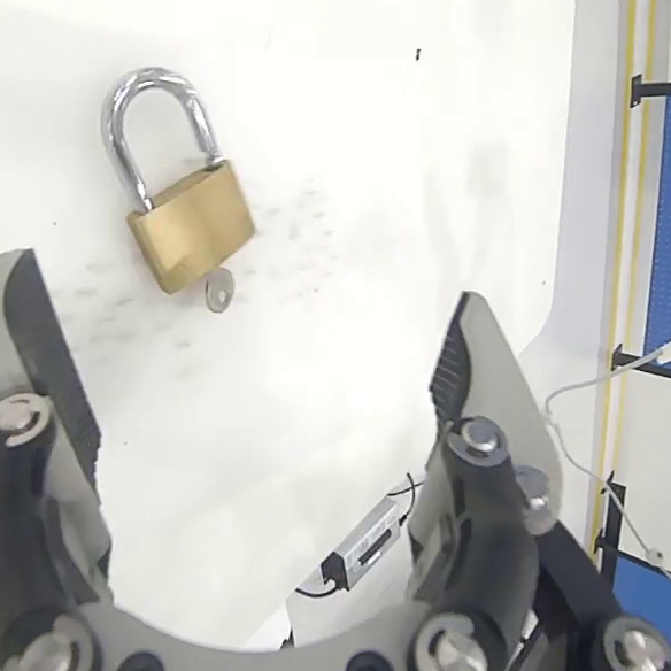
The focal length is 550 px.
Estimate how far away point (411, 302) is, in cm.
34.5
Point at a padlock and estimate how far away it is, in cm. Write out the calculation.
Pixel: (195, 224)
Opposite edges: (129, 73), (225, 303)
Size in the image = sqrt((225 - 129)**2 + (303 - 73)**2) = 249 px
True size ~ 9.6 cm
Depth = focal length * true size / size in the image = 550 * 9.6 / 249 = 21.2 cm
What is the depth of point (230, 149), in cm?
22.0
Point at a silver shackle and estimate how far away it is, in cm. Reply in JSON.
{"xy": [149, 77], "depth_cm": 18.9}
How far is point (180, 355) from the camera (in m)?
0.225
